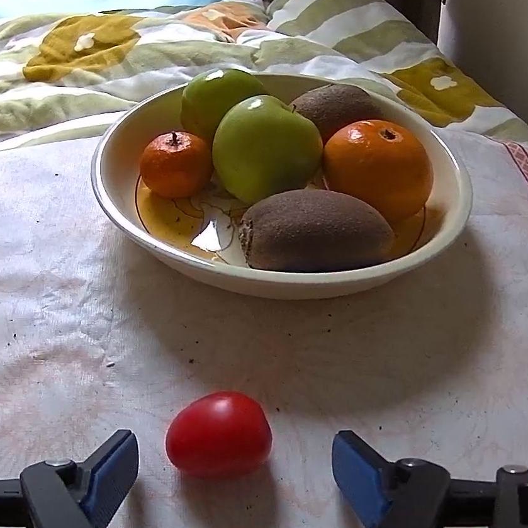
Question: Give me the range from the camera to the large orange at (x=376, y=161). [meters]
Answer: 0.206 m

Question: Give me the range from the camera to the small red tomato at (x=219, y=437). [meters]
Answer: 0.151 m

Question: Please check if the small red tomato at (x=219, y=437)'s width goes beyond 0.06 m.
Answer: no

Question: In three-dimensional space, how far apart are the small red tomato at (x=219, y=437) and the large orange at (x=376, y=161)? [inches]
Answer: 5.8 in

